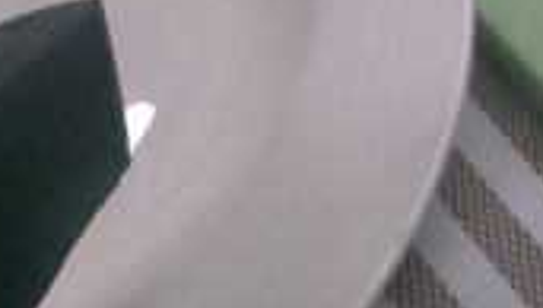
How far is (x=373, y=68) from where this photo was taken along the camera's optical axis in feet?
0.440

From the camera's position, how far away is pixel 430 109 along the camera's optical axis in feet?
0.417

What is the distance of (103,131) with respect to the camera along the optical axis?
90 millimetres

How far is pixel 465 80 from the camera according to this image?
12.7 cm

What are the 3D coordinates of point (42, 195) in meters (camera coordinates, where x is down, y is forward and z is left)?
(0.004, 0.080, 0.023)

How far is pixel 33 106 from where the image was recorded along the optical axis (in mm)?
77

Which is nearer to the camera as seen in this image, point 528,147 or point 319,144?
point 319,144

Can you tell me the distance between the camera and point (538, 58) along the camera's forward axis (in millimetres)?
162

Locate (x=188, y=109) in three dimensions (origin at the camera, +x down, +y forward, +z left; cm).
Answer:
(-1.0, 15.8, 1.7)

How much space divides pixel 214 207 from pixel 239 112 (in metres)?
0.023

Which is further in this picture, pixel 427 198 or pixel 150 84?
pixel 150 84

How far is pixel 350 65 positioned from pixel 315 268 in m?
0.040

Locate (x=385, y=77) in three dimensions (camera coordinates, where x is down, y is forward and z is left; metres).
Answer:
(-0.015, 0.132, -0.022)

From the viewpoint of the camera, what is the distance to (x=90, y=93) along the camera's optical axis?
0.086 metres

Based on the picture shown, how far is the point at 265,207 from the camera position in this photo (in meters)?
0.131

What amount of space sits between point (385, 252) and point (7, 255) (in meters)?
0.062

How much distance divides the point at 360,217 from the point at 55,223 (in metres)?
0.056

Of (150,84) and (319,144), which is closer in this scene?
(319,144)

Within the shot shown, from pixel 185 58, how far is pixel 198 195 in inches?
1.34

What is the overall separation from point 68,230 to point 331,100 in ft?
0.208

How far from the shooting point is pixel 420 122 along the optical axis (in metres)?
0.127
